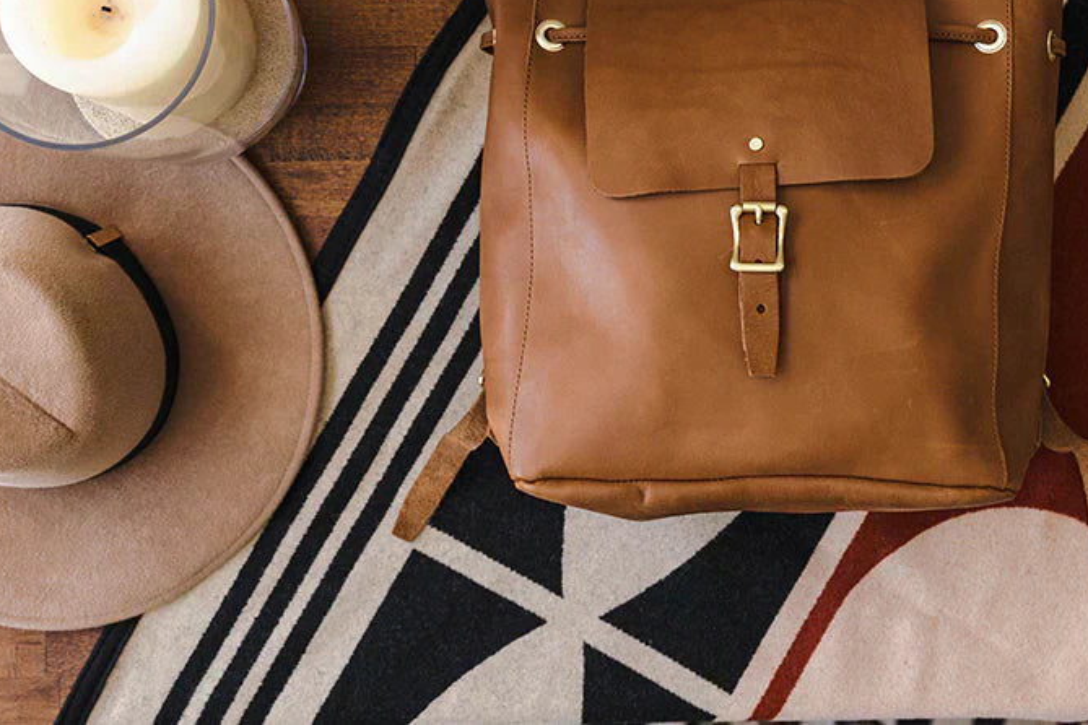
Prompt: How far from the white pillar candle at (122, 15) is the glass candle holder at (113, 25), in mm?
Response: roughly 7 mm

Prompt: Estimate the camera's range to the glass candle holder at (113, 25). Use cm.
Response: roughly 80.0 cm

